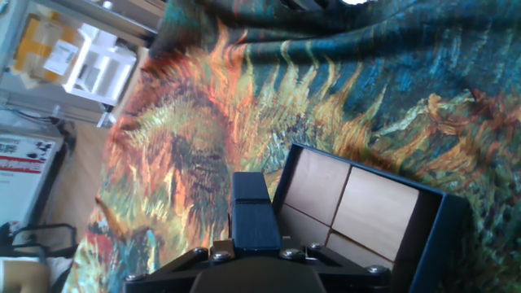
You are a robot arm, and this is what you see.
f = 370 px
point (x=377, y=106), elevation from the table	0.0 centimetres
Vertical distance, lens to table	36.3 centimetres
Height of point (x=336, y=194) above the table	6.0 centimetres
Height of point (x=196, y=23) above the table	3.3 centimetres
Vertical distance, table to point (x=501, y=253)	0.0 centimetres
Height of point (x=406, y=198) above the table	5.9 centimetres
